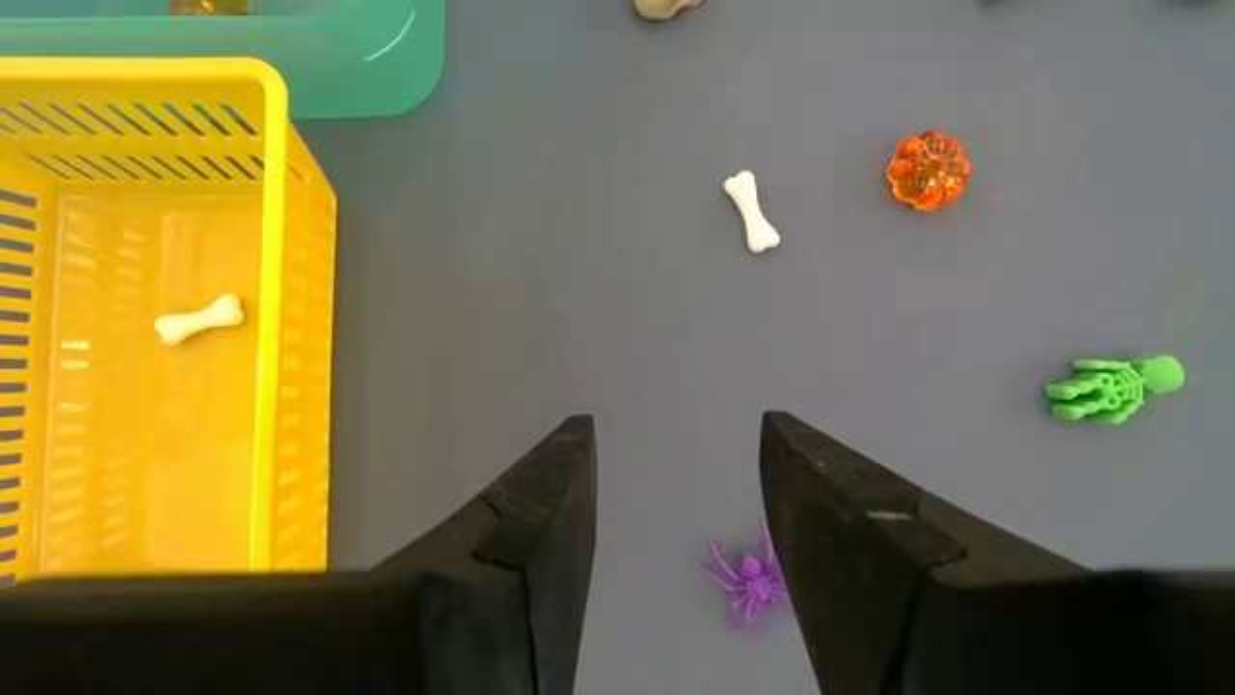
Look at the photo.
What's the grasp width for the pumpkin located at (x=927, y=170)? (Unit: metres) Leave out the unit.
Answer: 0.023
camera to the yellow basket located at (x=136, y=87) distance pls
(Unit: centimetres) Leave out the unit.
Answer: 14.7
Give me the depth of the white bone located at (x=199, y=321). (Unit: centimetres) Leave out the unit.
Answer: 19.0
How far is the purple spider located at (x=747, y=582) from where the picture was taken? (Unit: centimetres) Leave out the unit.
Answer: 18.9
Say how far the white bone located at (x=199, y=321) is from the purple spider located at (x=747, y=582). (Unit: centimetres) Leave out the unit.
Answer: 18.5
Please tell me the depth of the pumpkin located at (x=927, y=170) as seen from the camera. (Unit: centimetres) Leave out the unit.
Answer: 19.0
